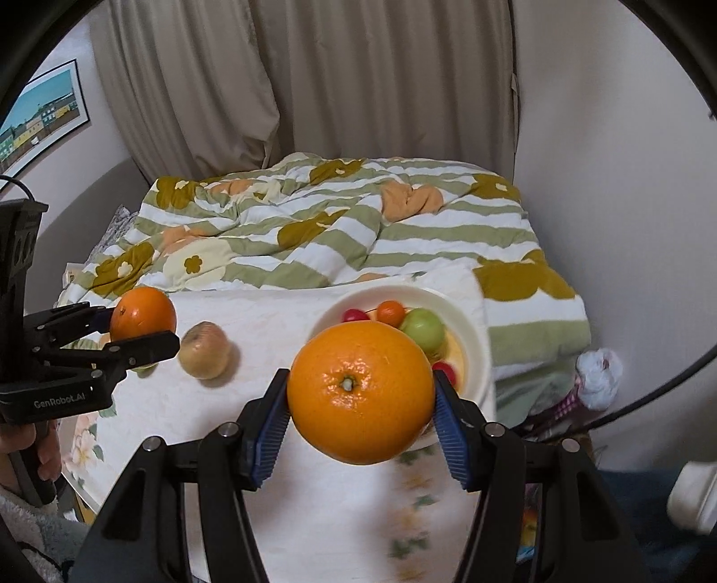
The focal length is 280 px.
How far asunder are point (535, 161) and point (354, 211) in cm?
77.5

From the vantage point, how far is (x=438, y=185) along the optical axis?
0.859 meters

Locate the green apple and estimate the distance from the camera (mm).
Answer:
(424, 330), 270 mm

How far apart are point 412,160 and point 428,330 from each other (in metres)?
1.081

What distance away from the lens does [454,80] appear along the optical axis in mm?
875

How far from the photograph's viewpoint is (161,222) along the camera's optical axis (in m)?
0.926

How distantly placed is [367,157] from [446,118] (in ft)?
1.494

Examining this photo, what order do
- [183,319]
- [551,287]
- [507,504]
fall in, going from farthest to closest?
[551,287] → [183,319] → [507,504]

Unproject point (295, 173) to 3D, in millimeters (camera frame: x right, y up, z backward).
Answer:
(-268, 567, -1053)

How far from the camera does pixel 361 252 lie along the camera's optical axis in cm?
70.4

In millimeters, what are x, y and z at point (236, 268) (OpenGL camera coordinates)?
(-358, 112, -744)

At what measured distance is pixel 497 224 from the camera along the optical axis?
716 millimetres

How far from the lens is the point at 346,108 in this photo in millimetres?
1065

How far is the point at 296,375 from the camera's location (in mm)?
97

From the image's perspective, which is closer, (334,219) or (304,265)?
(304,265)

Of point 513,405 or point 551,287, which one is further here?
point 513,405

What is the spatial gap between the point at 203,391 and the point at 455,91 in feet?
4.640

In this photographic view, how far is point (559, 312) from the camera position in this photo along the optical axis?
1.352 feet
